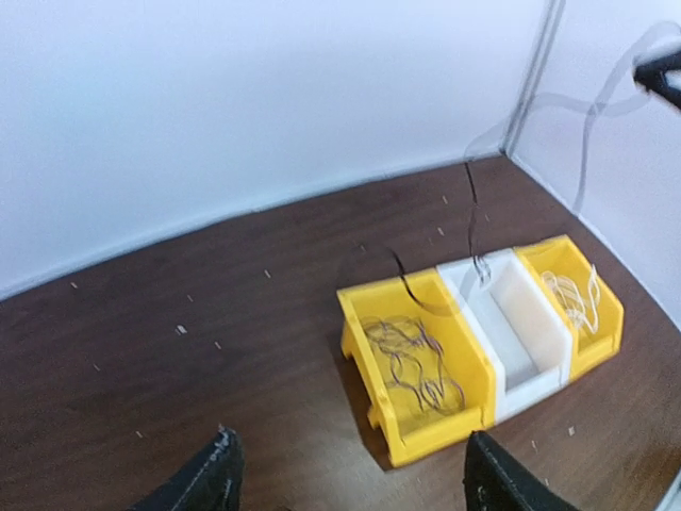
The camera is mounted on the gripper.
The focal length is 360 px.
[request] Is the yellow bin at (367, 300) less than 0.1 m from the gripper's fingertips? Reply YES or NO.
[reply] NO.
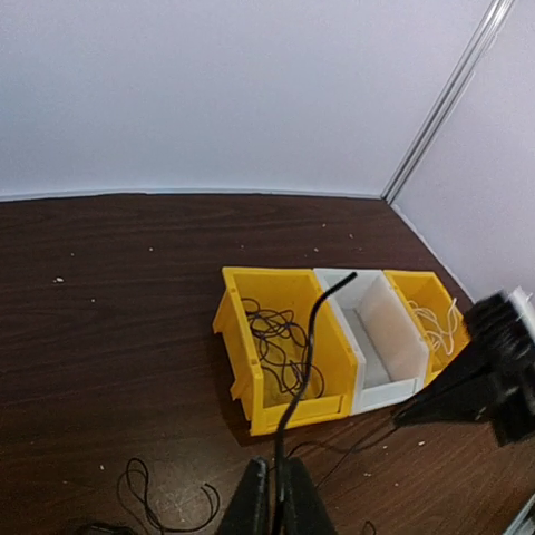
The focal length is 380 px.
[request] Is the yellow bin at (276, 289) less than 0.8 m from the gripper's fingertips? Reply YES or NO.
[reply] YES.
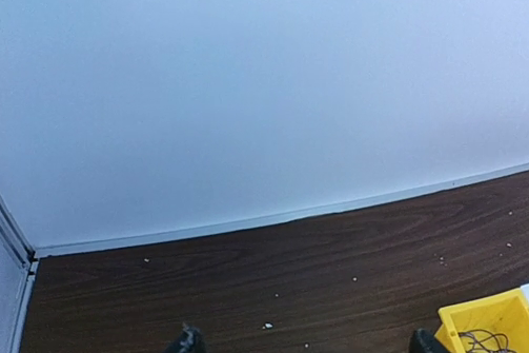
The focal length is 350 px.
[request] Is the yellow bin at (506, 313) less than 0.3 m from the gripper's fingertips? Reply YES or NO.
[reply] NO.
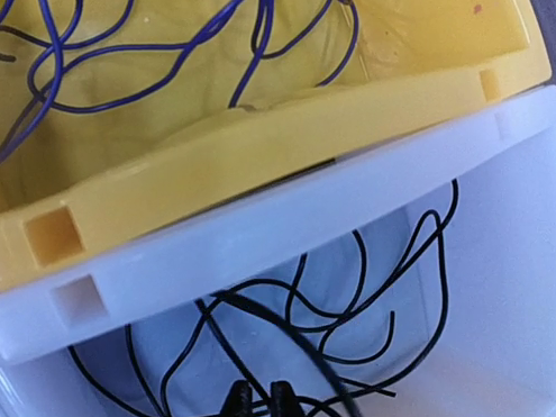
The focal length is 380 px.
[request] Is the yellow bin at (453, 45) less than 0.2 m from the gripper's fingertips? Reply YES or NO.
[reply] YES.
